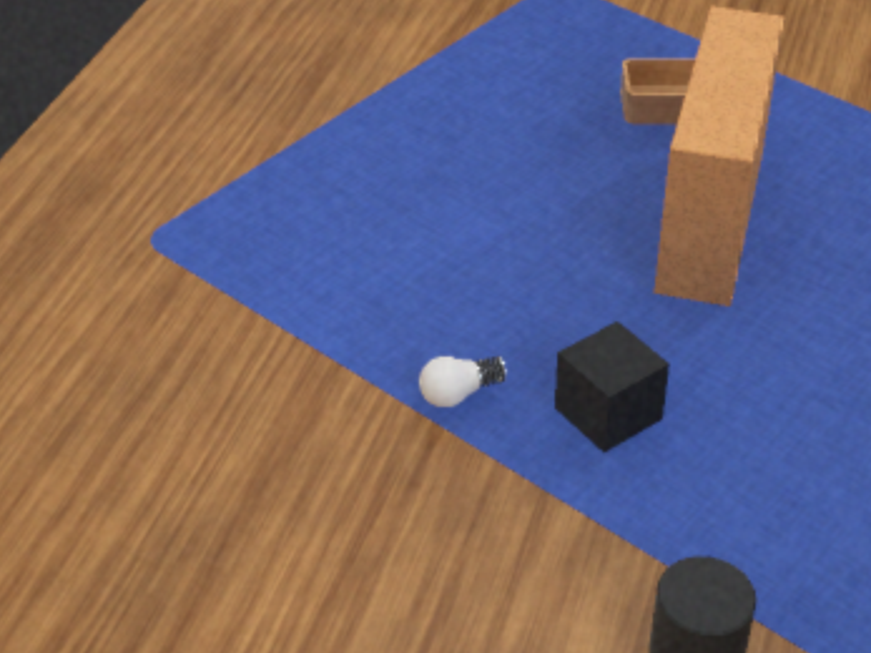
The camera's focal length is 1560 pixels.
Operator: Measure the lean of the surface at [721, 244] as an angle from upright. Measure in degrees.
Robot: 0°
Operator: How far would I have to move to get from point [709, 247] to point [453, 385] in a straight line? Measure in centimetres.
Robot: 13 cm
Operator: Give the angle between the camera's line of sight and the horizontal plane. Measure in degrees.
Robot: 42°
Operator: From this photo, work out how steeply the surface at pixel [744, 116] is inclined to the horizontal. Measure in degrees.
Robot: 0°
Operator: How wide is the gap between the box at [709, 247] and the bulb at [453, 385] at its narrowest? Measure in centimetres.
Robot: 9 cm
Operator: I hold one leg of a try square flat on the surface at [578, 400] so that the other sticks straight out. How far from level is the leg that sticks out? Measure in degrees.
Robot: 0°
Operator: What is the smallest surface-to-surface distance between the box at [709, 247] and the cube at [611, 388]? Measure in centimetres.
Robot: 6 cm
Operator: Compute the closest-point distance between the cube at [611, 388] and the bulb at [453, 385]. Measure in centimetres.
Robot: 2 cm
